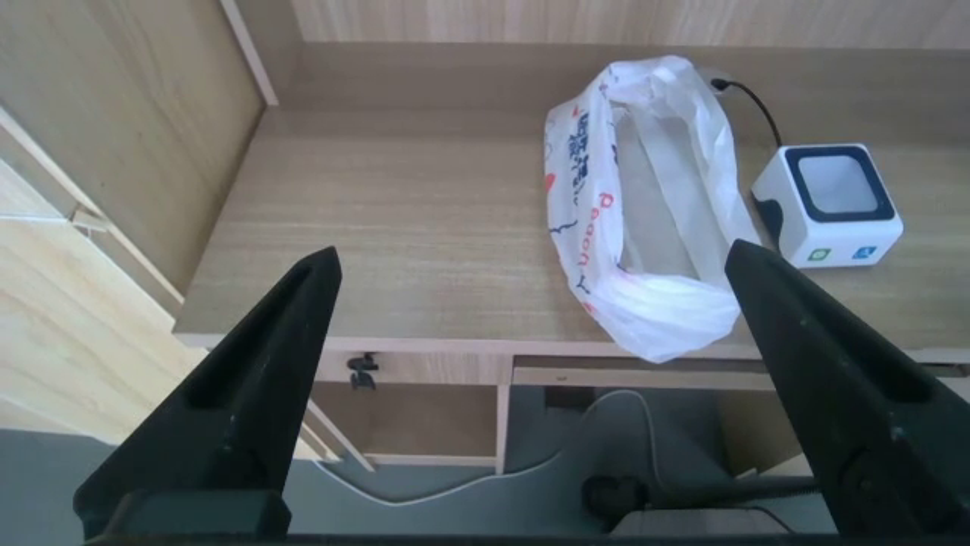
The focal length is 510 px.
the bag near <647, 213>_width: 0.186 m
